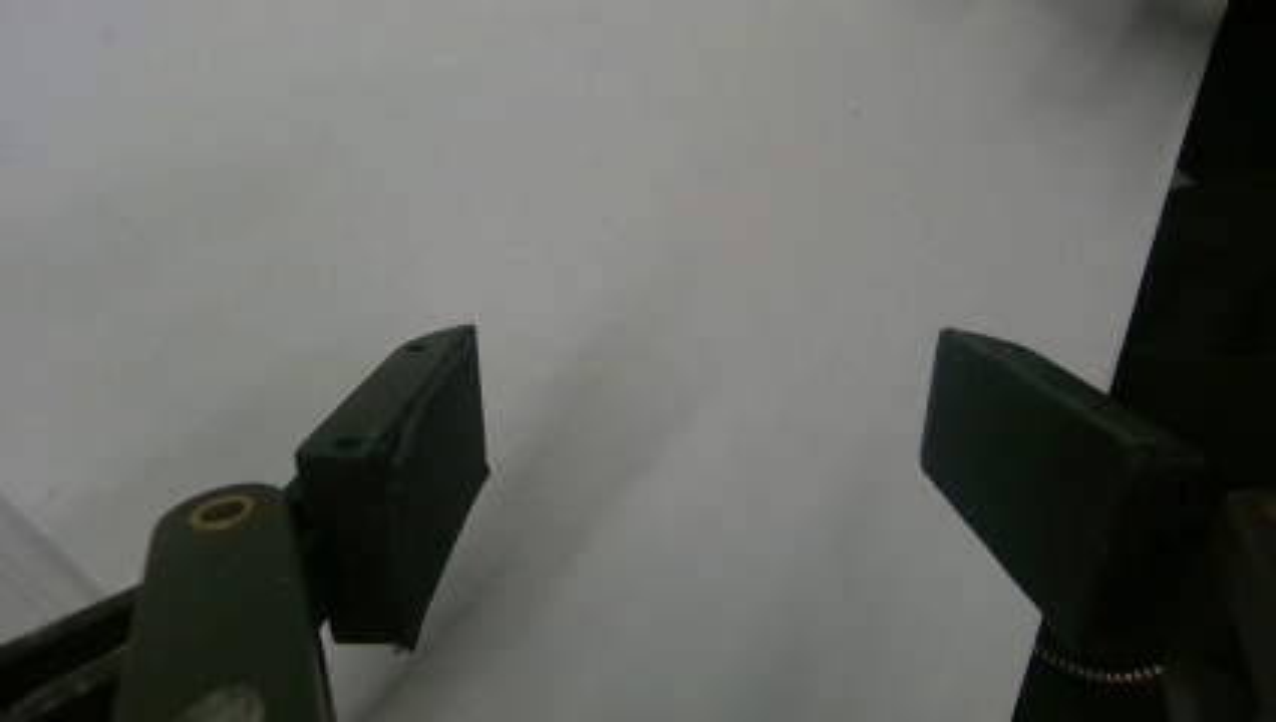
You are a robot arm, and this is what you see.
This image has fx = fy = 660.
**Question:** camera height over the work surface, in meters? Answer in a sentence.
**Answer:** It's 0.143m up.

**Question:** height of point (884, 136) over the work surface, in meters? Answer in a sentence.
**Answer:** It's 0.000m up.

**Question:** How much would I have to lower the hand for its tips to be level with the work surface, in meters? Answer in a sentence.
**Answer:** I'd estimate 0.045m.

